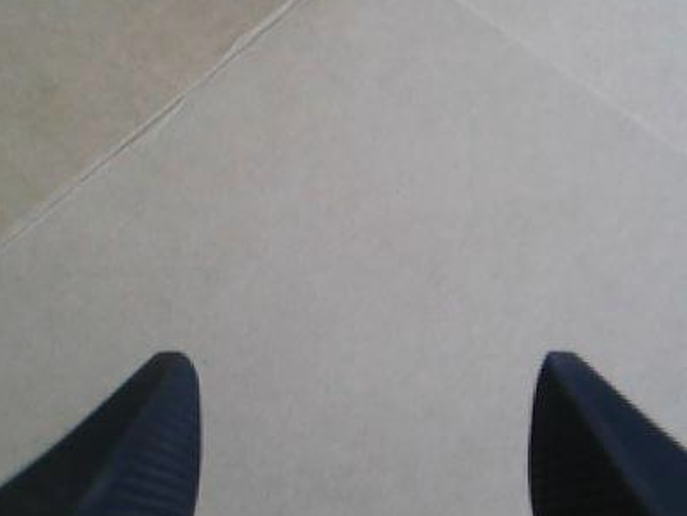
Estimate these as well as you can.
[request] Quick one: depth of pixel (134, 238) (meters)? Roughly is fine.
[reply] ~0.31 meters
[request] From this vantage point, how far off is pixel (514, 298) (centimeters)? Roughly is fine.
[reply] ~32 centimeters
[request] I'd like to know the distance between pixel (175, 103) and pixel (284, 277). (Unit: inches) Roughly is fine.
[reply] ~3 inches
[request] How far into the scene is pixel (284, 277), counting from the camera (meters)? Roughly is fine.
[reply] ~0.31 meters
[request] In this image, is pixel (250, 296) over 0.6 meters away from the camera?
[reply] no
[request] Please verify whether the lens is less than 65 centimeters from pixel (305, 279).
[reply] yes
